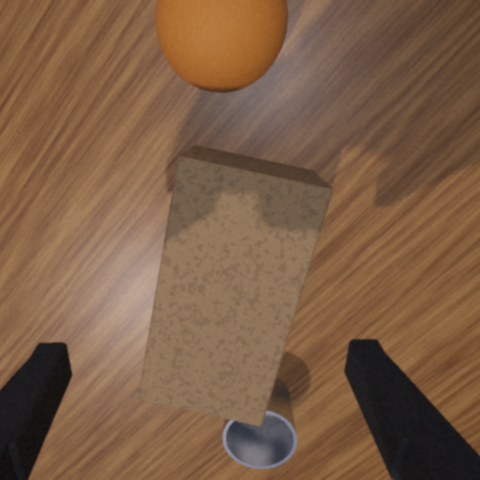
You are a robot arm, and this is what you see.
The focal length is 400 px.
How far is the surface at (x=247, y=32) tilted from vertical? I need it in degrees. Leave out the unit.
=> 60
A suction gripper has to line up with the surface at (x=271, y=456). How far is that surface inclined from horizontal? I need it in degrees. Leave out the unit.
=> 89
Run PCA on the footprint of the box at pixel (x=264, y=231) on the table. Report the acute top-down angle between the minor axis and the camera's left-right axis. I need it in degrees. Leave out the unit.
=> 9
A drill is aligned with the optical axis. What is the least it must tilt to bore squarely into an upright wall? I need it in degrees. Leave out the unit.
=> 72
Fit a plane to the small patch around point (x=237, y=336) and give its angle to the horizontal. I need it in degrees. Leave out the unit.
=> 0
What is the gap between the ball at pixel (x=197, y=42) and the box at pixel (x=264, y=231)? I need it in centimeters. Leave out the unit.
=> 2.0
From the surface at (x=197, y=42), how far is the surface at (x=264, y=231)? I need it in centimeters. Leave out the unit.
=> 5.7
